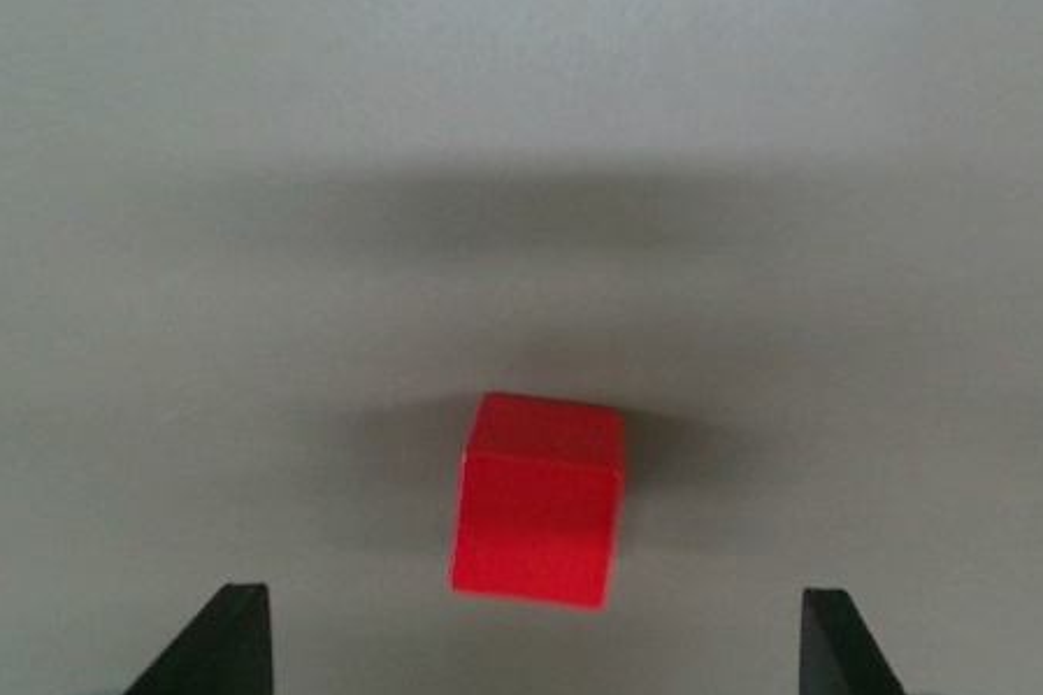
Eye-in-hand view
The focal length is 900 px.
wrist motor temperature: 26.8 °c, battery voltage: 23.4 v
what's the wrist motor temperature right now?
the wrist motor temperature is 26.8 °c.
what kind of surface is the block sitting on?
a plain, smooth grey surface
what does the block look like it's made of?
maybe painted wood or plastic
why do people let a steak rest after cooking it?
resting lets the juices settle back into the meat so fewer run out when you cut it.
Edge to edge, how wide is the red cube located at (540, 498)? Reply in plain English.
The width across the red cube located at (540, 498) works out to 5.0 cm.
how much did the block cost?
can't tell from the photo
